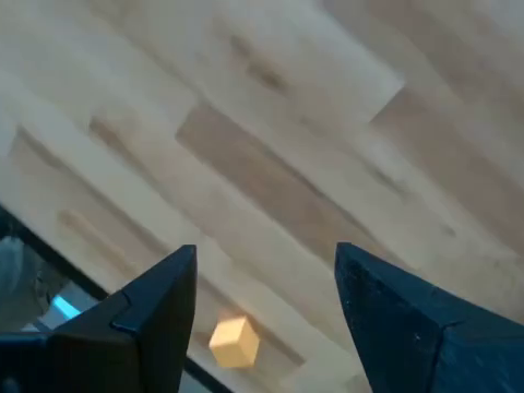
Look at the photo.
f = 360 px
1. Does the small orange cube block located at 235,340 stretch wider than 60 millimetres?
No.
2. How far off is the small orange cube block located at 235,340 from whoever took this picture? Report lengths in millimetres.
Maybe 306 millimetres.
